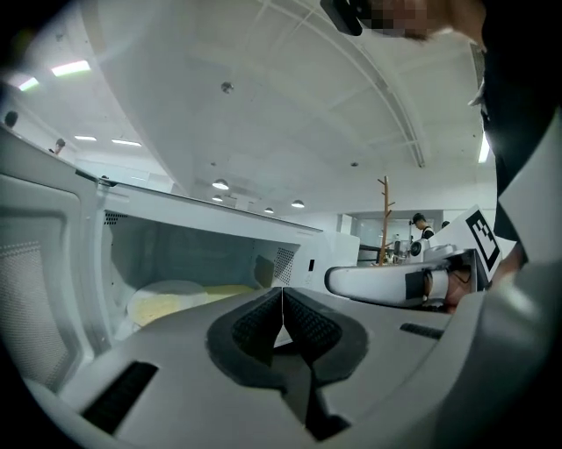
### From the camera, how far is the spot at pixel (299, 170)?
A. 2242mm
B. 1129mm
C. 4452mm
C

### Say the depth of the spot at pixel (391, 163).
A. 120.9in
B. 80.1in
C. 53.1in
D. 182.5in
A

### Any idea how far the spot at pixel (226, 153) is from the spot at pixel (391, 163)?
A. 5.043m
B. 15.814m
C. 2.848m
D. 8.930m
A

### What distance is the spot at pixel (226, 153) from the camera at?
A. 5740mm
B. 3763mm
B

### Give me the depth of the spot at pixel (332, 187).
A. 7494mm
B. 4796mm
B

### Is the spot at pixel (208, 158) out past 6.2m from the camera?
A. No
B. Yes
A

